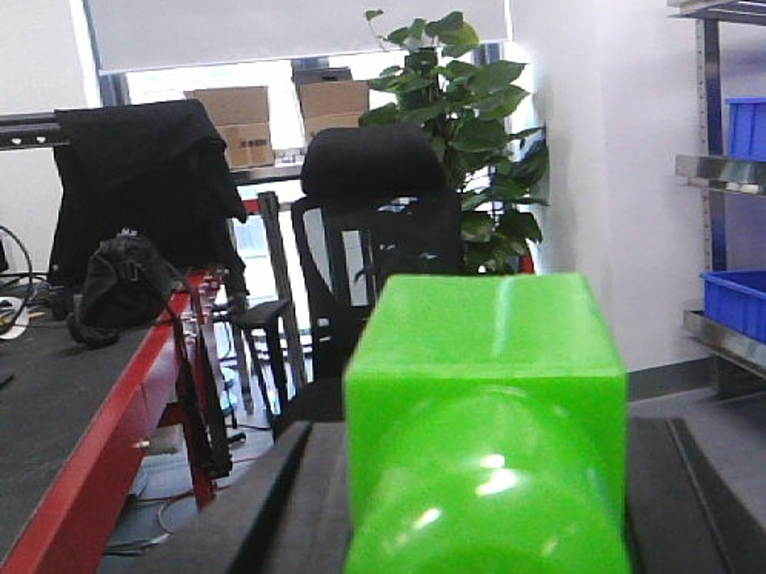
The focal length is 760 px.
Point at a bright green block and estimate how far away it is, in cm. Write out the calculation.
Pixel: (486, 380)
Edges: (351, 466), (623, 466)
Size in the image = 623 - 351 = 272 px
Actual size ≈ 3.0 cm
Depth = focal length * actual size / size in the image = 760 * 3.0 / 272 = 8.4 cm
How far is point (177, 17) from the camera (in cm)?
282.6
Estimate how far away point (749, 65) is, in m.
2.441
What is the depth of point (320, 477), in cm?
10.0
